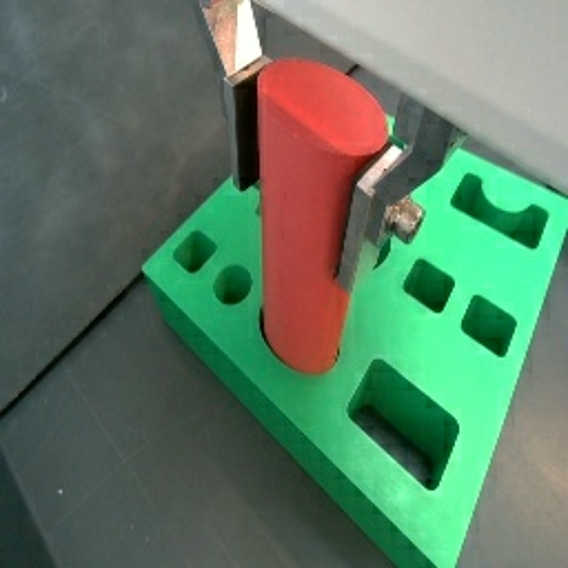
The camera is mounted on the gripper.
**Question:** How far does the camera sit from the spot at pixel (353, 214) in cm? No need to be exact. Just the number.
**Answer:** 12

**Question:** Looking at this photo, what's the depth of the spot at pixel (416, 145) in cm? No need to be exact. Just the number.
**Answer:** 10

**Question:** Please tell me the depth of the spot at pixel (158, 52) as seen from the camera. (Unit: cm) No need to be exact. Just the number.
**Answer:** 32

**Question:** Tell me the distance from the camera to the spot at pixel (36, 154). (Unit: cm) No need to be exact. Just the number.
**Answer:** 27

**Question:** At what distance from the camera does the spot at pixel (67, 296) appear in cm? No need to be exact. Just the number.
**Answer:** 27

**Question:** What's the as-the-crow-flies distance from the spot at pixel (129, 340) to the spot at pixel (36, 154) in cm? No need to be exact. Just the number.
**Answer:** 13

